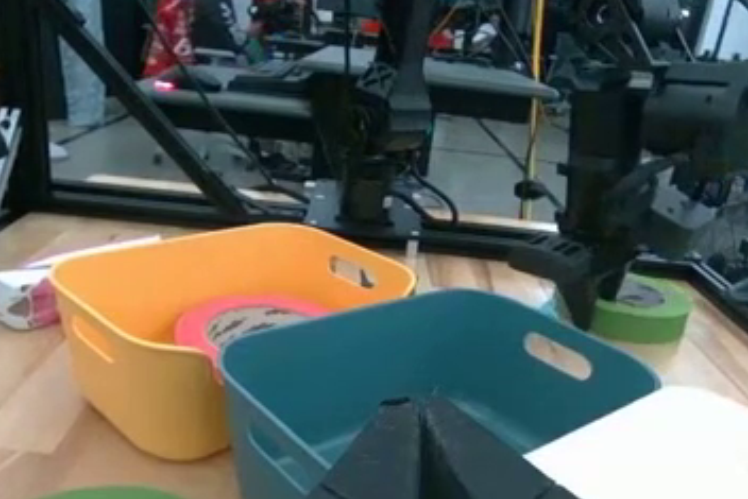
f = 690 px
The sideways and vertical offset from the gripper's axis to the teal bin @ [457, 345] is 55 mm right and 123 mm down.
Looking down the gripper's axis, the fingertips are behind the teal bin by 310 mm.
